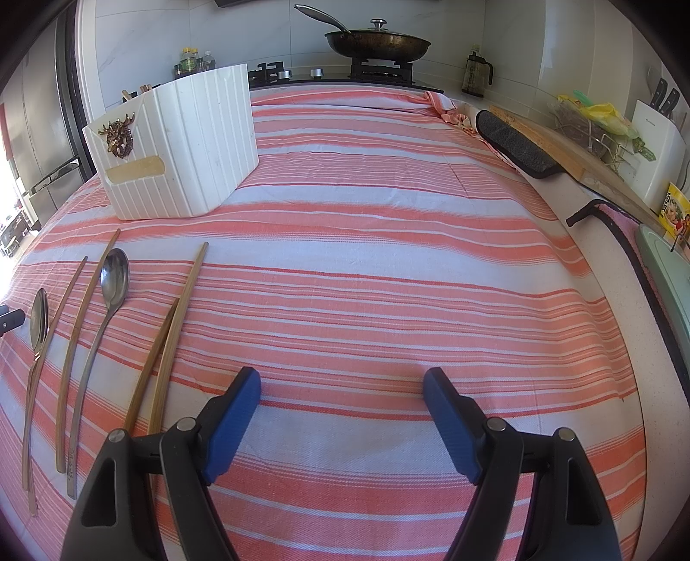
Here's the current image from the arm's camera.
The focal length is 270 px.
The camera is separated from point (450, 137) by 14 in.
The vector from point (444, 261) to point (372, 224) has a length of 2 in.
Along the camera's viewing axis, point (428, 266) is 6 in out.
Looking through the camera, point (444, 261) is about 6 in away.
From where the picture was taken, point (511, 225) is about 7 in away.
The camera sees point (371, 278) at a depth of 6 in.
